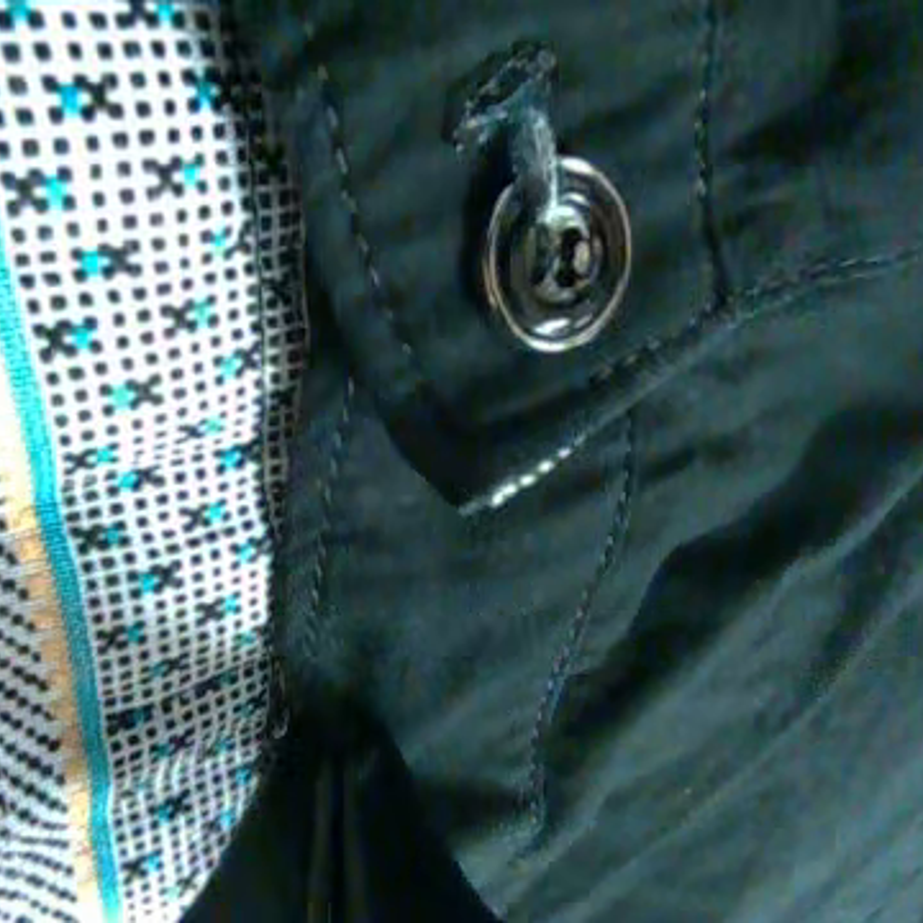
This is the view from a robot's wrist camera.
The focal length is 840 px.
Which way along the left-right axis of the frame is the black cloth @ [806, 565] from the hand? right
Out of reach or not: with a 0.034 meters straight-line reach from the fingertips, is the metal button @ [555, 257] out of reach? yes
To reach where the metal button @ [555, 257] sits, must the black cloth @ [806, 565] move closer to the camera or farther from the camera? closer
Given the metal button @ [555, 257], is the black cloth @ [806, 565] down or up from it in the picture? down
